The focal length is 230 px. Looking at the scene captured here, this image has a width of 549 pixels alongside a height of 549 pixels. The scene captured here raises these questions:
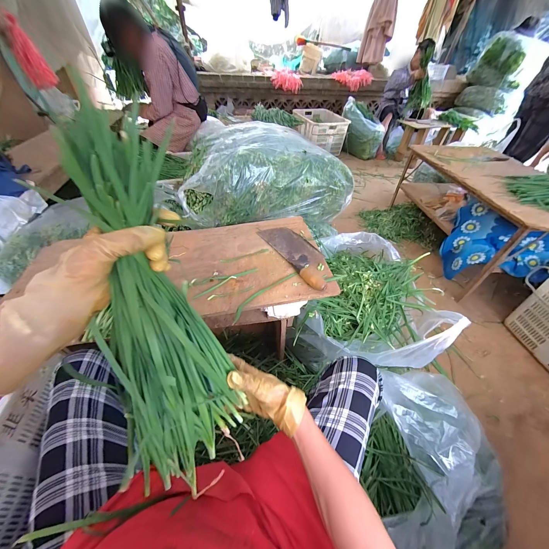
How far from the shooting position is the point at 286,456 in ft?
1.31

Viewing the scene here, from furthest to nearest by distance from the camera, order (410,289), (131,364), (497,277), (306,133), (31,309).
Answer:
(306,133)
(497,277)
(410,289)
(131,364)
(31,309)

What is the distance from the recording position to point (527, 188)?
1022 millimetres

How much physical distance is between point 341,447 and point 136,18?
7.002 feet

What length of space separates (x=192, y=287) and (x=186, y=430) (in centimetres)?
35.5

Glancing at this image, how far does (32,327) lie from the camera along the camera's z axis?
0.674 ft

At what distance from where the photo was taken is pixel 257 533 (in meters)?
0.31

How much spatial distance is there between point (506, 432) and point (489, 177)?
1.12 m

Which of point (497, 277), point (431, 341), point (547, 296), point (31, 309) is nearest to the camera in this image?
point (31, 309)

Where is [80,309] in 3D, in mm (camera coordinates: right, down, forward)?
(-186, 34, 223)

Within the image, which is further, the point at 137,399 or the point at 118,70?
the point at 118,70

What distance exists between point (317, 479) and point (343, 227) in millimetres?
1504

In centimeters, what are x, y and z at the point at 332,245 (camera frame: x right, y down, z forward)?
(21.4, -10.7, 85.7)

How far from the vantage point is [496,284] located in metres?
1.33

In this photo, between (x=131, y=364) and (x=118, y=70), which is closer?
(x=131, y=364)

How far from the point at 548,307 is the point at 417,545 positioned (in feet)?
3.27

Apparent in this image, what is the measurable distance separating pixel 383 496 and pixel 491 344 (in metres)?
0.83

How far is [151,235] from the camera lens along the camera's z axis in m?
0.24

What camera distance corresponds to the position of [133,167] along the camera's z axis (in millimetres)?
224

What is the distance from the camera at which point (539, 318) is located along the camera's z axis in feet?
3.15

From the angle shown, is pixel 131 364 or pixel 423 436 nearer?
pixel 131 364

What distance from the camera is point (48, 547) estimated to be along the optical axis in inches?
11.72

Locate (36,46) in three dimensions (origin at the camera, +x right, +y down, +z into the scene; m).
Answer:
(-1.629, -1.563, 1.588)
